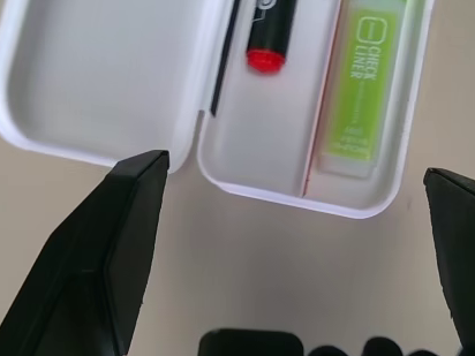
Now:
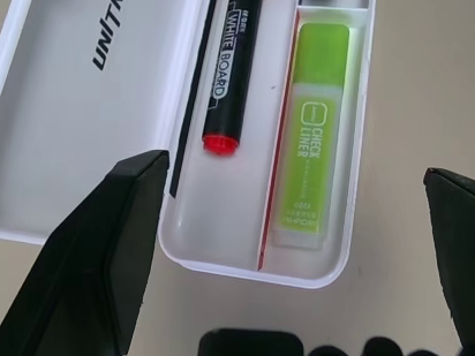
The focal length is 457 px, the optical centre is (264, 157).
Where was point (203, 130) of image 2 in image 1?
[247, 44]
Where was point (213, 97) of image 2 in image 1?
[259, 7]
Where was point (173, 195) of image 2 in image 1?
[213, 113]
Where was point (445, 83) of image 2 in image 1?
out of view
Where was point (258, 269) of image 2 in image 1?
[302, 195]
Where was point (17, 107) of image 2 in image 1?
[50, 7]
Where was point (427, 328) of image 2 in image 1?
out of view
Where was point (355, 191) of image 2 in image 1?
[411, 118]
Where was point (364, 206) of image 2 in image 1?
[420, 135]
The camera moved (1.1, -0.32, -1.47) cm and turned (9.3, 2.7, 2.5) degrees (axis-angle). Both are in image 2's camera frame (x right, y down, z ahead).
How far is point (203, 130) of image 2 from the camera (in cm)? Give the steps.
Match in image 1: (247, 44)
Lens distortion: small
Without the rotation = (247, 44) rotated by (-9.3, -2.7, -2.5) degrees = (223, 121)
Parallax in x = 223 - 203 = 20 px
Pixels from centre = 223 - 264 = -41 px
Depth = (focal length * move right - pixels from centre * move ahead) / parallax = (457 * 1.1 - (-41) * (-1.47)) / 20 = (502.7 - 60.27) / 20 = 442.43 / 20 = 22.1 cm
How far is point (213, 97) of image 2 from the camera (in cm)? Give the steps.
Match in image 1: (259, 7)
Lens distortion: small
Without the rotation = (259, 7) rotated by (-9.3, -2.7, -2.5) degrees = (233, 86)
Parallax in x = 233 - 213 = 20 px
Pixels from centre = 233 - 264 = -31 px
Depth = (focal length * move right - pixels from centre * move ahead) / parallax = (457 * 1.1 - (-31) * (-1.47)) / 20 = (502.7 - 45.57) / 20 = 457.13 / 20 = 22.9 cm
